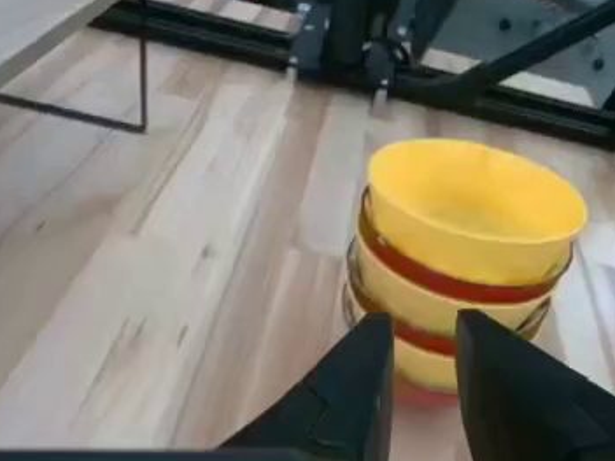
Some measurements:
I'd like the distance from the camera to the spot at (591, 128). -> 672 mm.
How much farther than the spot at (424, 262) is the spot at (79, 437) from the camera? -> It's 46 mm farther away.
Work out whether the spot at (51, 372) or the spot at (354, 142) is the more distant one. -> The spot at (354, 142), it's more distant.
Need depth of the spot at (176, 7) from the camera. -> 731 mm, roughly.
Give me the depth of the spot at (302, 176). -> Maybe 531 mm.
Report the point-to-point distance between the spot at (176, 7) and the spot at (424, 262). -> About 586 mm apart.
